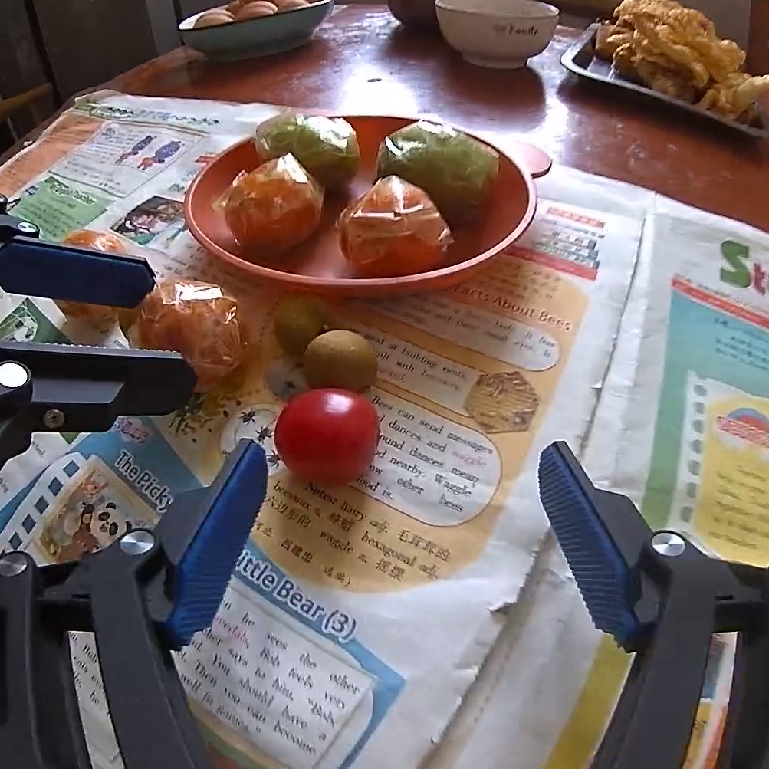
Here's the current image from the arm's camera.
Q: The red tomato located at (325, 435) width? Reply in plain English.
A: For the red tomato located at (325, 435), the width is 28mm.
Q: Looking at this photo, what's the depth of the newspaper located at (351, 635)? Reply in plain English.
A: From the viewpoint of this photo, the newspaper located at (351, 635) is 105mm away.
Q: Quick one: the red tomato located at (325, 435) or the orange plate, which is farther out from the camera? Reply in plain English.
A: Of the orange plate and the red tomato located at (325, 435), the one sitting further away is the orange plate.
